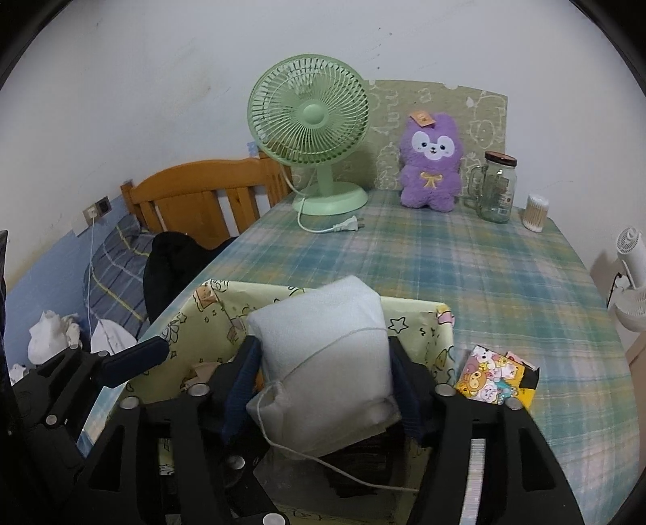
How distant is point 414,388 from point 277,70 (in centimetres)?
44.9

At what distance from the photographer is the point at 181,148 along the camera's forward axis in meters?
0.691

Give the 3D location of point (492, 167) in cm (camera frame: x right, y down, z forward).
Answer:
(33.6, -21.6, 36.8)

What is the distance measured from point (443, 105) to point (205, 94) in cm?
66.3

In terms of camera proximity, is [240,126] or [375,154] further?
[240,126]

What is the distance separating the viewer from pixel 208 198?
774mm

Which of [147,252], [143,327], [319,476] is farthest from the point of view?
[147,252]

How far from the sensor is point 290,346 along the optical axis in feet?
0.334

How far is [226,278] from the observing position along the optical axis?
0.371 metres

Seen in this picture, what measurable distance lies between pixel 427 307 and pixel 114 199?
1.421 metres

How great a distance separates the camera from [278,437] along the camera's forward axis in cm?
8.6

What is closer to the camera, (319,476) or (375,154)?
(319,476)

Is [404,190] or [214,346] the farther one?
[404,190]

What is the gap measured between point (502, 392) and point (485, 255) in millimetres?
260

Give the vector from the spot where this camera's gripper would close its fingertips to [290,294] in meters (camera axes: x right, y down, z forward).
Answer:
(-0.023, -0.024, 0.049)

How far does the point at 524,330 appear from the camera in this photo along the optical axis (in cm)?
21.9

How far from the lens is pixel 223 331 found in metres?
0.212

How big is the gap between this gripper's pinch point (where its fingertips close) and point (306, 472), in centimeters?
10.5

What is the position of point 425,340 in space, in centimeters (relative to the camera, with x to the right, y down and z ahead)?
(7.4, 4.5, 16.2)

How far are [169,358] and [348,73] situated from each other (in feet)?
1.507

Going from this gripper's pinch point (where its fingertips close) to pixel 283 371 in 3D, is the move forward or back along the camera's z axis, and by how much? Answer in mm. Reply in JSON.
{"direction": "back", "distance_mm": 33}

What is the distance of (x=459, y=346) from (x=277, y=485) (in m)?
0.216

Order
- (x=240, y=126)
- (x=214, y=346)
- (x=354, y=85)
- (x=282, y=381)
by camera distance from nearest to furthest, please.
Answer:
1. (x=282, y=381)
2. (x=214, y=346)
3. (x=354, y=85)
4. (x=240, y=126)

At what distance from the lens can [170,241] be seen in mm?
708

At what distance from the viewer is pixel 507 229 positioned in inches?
15.50

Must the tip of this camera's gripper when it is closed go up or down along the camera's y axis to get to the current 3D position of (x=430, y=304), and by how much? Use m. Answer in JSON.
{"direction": "up", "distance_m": 0.019}

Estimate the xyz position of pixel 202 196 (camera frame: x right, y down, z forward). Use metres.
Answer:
(-0.420, -0.286, 0.776)
